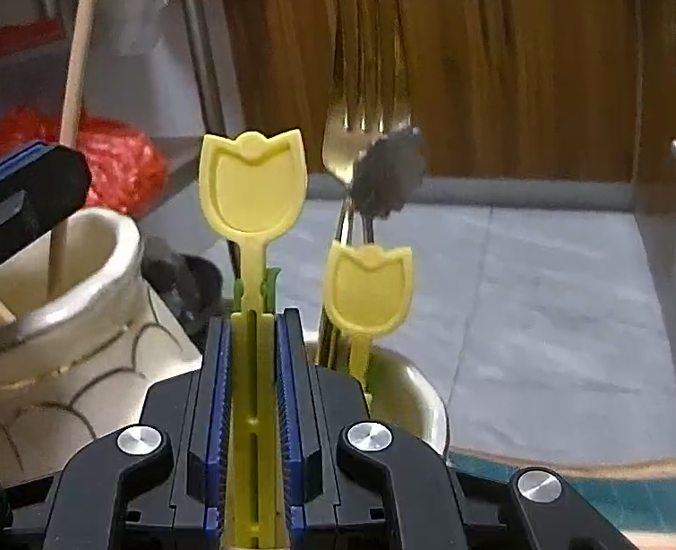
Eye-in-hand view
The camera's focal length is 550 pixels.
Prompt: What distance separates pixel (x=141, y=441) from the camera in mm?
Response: 78 mm

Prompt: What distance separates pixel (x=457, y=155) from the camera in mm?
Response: 1548 mm

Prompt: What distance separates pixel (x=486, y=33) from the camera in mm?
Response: 1334 mm

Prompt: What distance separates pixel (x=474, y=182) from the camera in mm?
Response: 1573 mm

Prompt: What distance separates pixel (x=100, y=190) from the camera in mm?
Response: 658 mm

